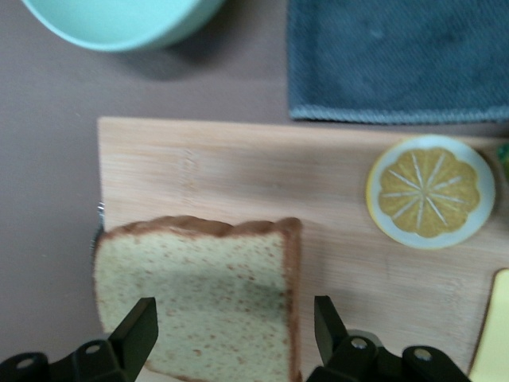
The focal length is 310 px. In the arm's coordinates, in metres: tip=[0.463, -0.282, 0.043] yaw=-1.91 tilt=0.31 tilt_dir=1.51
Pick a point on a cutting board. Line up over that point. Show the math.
Cutting board: pixel (231, 173)
Where the gripper would land: (246, 287)
Error right in the image ≈ -0.014 m
Error up in the image ≈ 0.065 m
Image right, in the arm's axes = (cos(yaw), sin(yaw)) = (cos(-1.91), sin(-1.91)) = (-0.333, -0.943)
Image up, in the arm's axes = (-sin(yaw), cos(yaw)) = (0.943, -0.333)
Move = error right × image right + error up × image up = -0.014 × (-0.333, -0.943) + 0.065 × (0.943, -0.333) = (0.066, -0.008) m
New position = tip + move = (0.463, -0.282) + (0.066, -0.008) = (0.529, -0.290) m
Distance to move = √(0.066² + (-0.008)²) = 0.066 m
Lined up to begin with (within 0.02 m)? 0.066 ≥ 0.02, so no
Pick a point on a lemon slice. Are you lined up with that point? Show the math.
Lemon slice: pixel (430, 189)
Where the gripper would land: (246, 287)
Error right in the image ≈ 0.094 m
Error up in the image ≈ 0.061 m
Image right, in the arm's axes = (cos(yaw), sin(yaw)) = (cos(-1.91), sin(-1.91)) = (-0.333, -0.943)
Image up, in the arm's axes = (-sin(yaw), cos(yaw)) = (0.943, -0.333)
Move = error right × image right + error up × image up = 0.094 × (-0.333, -0.943) + 0.061 × (0.943, -0.333) = (0.026, -0.109) m
New position = tip + move = (0.463, -0.282) + (0.026, -0.109) = (0.489, -0.391) m
Distance to move = √(0.026² + (-0.109)²) = 0.112 m
Lined up (within 0.02 m)? 0.112 ≥ 0.02, so no
